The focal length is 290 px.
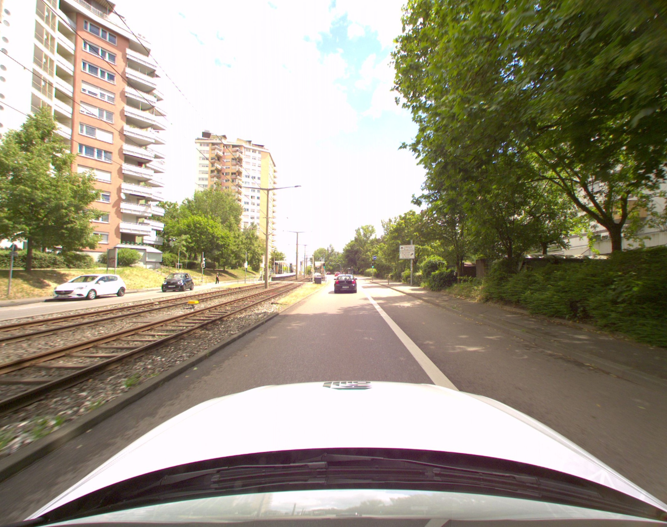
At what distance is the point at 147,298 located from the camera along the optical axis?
17.7 metres

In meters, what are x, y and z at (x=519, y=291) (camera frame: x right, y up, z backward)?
(6.50, -0.96, -9.94)

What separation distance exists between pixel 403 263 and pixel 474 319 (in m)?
31.9

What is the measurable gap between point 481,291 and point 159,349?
40.4 ft

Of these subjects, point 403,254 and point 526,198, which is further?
point 403,254

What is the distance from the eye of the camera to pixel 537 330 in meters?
6.75

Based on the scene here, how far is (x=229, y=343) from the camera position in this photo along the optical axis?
6.31 metres

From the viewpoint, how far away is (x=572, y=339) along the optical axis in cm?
570

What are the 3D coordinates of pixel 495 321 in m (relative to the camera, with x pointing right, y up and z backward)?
(4.54, -1.60, -7.98)

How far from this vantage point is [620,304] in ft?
20.6

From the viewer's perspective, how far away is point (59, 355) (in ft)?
18.5

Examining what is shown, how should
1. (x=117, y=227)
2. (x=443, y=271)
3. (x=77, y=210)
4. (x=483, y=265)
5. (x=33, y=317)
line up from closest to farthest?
(x=33, y=317) < (x=483, y=265) < (x=443, y=271) < (x=77, y=210) < (x=117, y=227)

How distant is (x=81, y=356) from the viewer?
5.75 meters

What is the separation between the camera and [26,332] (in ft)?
27.0

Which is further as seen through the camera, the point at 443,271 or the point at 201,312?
the point at 443,271

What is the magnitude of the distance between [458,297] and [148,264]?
43422mm

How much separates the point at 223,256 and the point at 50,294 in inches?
1249

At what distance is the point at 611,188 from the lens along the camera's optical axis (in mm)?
12596

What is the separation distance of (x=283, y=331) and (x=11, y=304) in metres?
15.9

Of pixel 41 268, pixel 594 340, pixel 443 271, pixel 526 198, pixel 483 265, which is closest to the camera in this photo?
pixel 594 340

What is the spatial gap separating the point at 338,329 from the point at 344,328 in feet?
0.73

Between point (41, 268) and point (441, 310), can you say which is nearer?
point (441, 310)

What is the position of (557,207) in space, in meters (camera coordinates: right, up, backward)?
(12.40, 3.02, -15.77)
